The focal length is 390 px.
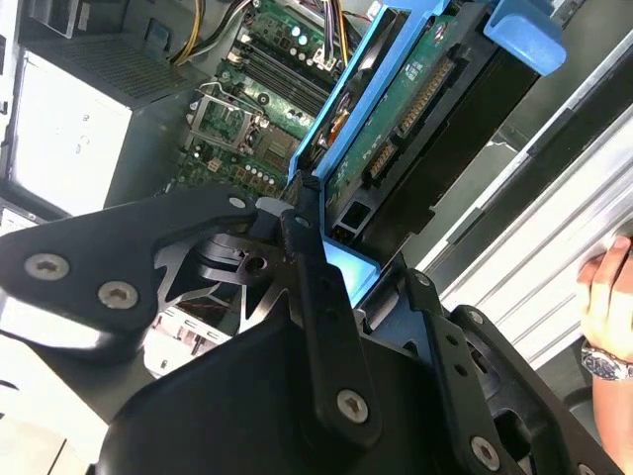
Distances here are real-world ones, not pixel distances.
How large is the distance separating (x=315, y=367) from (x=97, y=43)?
0.364 m

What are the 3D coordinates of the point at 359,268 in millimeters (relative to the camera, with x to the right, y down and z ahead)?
(15, 11, 131)

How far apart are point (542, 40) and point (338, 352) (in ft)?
0.291

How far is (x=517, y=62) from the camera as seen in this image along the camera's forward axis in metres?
0.102

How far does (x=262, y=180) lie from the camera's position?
0.436 m

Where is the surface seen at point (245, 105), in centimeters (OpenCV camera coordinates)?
(-6.9, -13.1, 39.5)

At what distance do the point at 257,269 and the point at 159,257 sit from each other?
0.097 feet

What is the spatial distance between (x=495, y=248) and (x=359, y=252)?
38.3 centimetres

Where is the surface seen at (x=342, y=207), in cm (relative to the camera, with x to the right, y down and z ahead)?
(0.9, -0.9, 12.8)

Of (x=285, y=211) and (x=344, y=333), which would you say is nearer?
(x=344, y=333)

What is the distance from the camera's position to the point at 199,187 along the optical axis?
0.348ft

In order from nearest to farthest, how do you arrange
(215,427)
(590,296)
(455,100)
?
1. (215,427)
2. (455,100)
3. (590,296)

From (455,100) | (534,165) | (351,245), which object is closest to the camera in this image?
(455,100)

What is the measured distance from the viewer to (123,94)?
0.922 feet

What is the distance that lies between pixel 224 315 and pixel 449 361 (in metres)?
0.301

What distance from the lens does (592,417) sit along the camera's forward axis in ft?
2.040

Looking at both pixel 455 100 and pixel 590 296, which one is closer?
pixel 455 100

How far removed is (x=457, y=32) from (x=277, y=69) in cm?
29.5

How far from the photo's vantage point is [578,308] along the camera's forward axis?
0.482 m

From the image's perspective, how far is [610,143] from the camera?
38.6cm

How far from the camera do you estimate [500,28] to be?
9.5 cm

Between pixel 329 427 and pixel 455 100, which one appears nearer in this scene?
pixel 329 427

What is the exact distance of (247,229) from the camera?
11.0 cm
